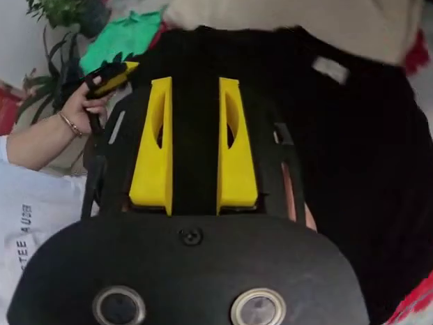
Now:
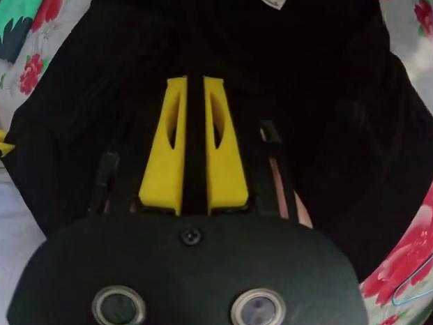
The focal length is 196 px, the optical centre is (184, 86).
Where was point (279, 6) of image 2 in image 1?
[340, 78]
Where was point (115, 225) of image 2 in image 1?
on the gripper
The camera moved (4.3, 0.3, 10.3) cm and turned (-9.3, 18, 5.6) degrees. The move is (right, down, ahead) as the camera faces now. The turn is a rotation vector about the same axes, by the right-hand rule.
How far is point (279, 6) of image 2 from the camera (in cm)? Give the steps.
Same point in image 1: (340, 78)
Lens distortion: too large to triangulate
Depth by eye ≈ 14.0 cm
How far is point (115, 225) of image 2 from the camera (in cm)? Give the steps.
Same point in image 1: it moves with the camera, so can't triangulate
Depth by eye ≈ 4.6 cm
